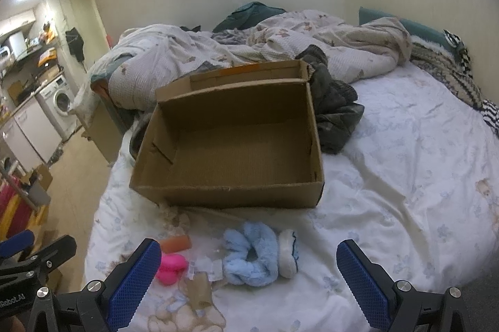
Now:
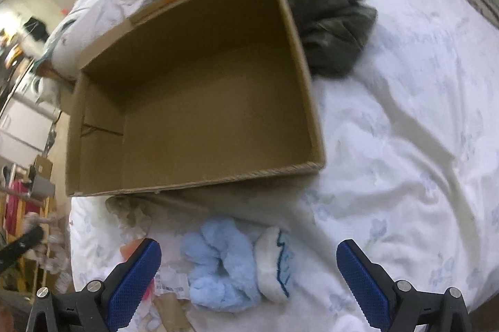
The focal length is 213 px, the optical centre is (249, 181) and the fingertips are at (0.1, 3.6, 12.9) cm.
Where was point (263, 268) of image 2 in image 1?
[284, 247]
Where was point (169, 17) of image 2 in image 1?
[228, 92]
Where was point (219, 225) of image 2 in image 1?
[254, 224]
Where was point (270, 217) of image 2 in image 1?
[285, 226]
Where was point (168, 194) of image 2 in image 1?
[211, 208]
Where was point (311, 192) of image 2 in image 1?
[312, 212]
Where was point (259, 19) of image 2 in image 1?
[291, 107]
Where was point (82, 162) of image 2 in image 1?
[145, 168]
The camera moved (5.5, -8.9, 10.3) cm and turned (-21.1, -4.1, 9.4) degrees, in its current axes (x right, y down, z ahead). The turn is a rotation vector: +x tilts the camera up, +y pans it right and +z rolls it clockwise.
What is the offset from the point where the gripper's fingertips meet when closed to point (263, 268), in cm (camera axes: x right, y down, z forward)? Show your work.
Match in image 1: (284, 247)
Lens distortion: small
With the camera's turn undone = (284, 247) rotated by (21.1, 4.1, -9.4) degrees = (302, 160)
Shift in y = 160 - 268 = -108 px
Pixels from centre = 160 - 181 = -21 px
Depth = (focal length * move down - pixels from centre * move ahead) / shift = (213 * (-8.9) - (-21) * 10.3) / (-108) = (-1895.7 - (-216.3)) / (-108) = -1679.4 / (-108) = 15.6 cm
Right of the camera ~ 1.1 cm
Down from the camera ~ 6.8 cm
From the fingertips = (right, down, depth) - fingertips = (1.1, 6.8, 15.6) - (0.1, 3.6, 12.9) = (1.0, 3.2, 2.7) cm
Between the fingers? no
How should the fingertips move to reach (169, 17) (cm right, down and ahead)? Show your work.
Match in image 1: (228, 92)
Lens distortion: too large to triangulate
Depth ~ 16.2 cm
Right of the camera ~ -8.4 cm
Down from the camera ~ -17.3 cm
From the fingertips = (right, down, depth) - fingertips = (-8.4, -17.3, 16.2) - (0.1, 3.6, 12.9) = (-8.5, -20.9, 3.3) cm
Between the fingers? no
